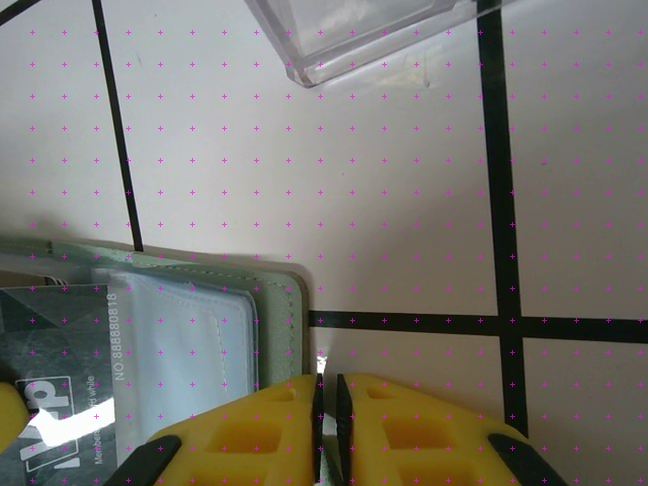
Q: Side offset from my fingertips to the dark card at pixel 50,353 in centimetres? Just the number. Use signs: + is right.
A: -8.1
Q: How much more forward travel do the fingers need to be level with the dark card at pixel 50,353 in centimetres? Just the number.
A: 2.1
